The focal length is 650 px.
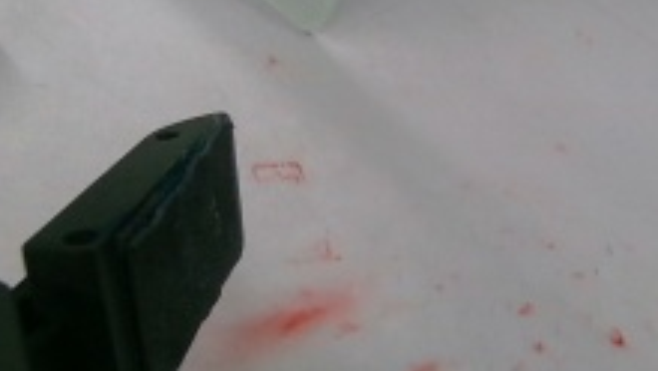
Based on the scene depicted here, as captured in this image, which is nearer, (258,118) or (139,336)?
(139,336)

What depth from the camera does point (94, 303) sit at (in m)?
0.071

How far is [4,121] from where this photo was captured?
0.173 metres

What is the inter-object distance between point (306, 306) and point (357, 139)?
5.9cm

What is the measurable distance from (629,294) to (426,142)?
7.7cm

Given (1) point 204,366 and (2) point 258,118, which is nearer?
(1) point 204,366

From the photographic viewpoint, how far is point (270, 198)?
0.578 ft

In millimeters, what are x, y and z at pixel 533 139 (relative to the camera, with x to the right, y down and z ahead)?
(71, -16, 218)

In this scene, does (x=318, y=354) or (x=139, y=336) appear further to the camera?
(x=318, y=354)

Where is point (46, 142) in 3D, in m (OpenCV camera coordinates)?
(-0.068, -0.011, 0.172)

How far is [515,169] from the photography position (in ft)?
0.678

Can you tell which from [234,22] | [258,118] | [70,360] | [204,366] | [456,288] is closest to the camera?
[70,360]

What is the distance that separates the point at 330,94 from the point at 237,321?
0.275 ft

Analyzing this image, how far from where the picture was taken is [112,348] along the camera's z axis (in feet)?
0.236

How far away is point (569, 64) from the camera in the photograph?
25.5 cm

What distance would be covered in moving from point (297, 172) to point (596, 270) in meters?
0.093

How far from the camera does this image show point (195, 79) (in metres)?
0.198

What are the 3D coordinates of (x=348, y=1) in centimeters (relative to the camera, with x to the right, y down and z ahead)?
(0.8, -6.9, 24.2)

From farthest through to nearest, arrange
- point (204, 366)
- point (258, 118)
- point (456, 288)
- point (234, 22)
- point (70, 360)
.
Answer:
1. point (234, 22)
2. point (258, 118)
3. point (456, 288)
4. point (204, 366)
5. point (70, 360)

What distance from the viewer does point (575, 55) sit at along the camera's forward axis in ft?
0.855

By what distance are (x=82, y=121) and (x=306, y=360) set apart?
0.085 metres

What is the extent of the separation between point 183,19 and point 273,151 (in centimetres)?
6.0

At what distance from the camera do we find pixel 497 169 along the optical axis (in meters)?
0.205
